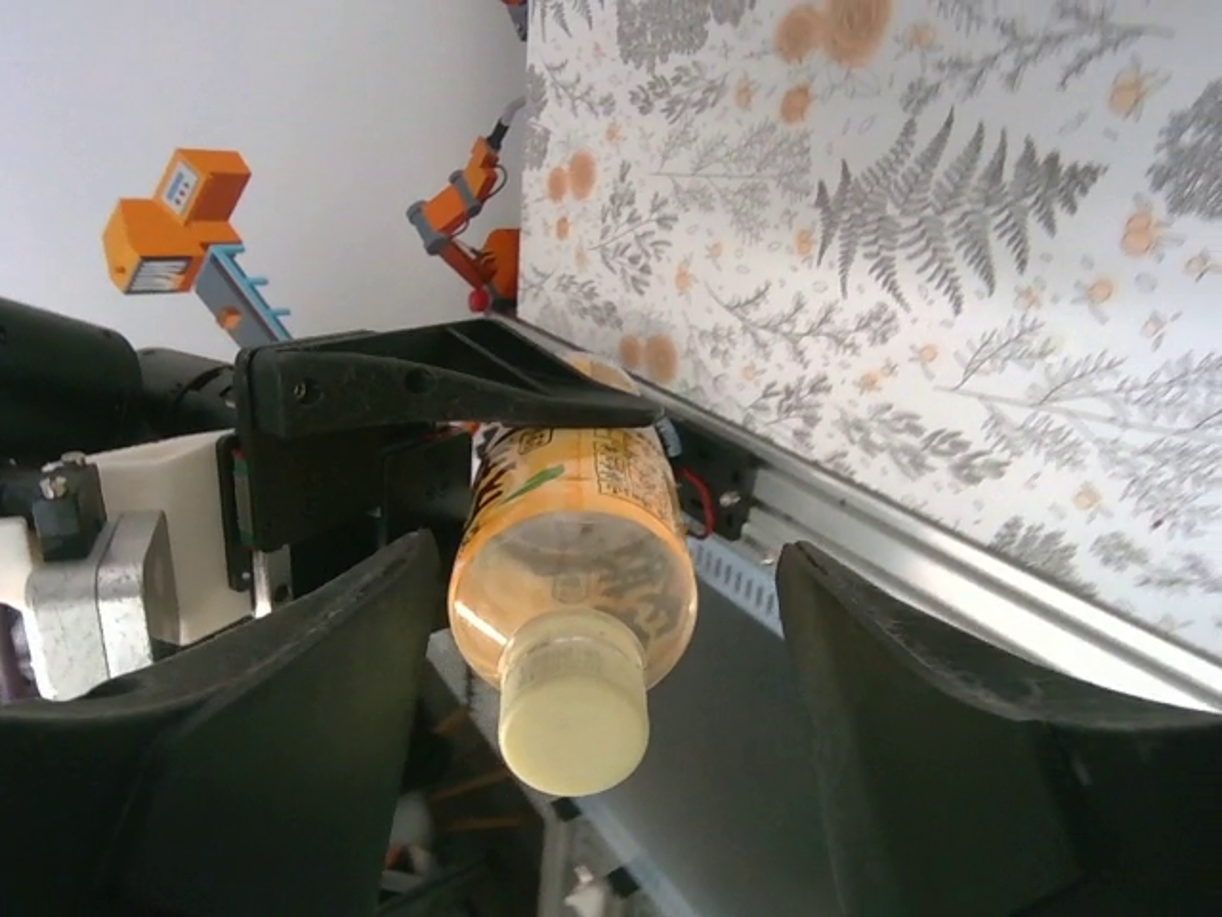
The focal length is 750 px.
nearer of the bottle and the pale yellow cap @ x=575, y=715 - the pale yellow cap
the pale yellow cap @ x=575, y=715 width - 2.8 cm
estimated 3D distance, the bottle @ x=575, y=574 to the pale yellow cap @ x=575, y=715 - 3.9 cm
